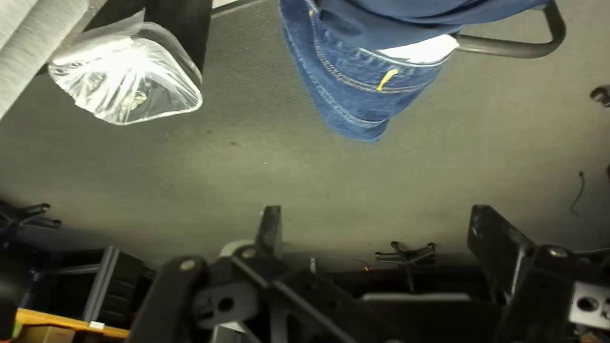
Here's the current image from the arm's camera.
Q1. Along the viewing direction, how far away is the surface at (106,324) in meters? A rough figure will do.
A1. Looks like 3.6 m.

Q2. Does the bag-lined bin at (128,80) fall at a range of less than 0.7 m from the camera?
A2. no

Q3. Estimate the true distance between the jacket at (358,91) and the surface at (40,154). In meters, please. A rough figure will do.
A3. Roughly 2.7 m.

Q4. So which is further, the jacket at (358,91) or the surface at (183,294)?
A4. Farther: the jacket at (358,91)

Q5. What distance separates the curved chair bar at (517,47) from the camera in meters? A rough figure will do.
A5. It's about 0.7 m away.

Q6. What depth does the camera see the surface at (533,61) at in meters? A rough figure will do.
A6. The camera is 1.5 m from the surface at (533,61).

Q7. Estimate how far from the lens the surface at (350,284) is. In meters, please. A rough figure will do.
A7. 4.4 m.

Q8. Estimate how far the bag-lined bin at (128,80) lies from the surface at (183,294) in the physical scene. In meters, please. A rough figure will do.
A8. Around 1.2 m, point to point.

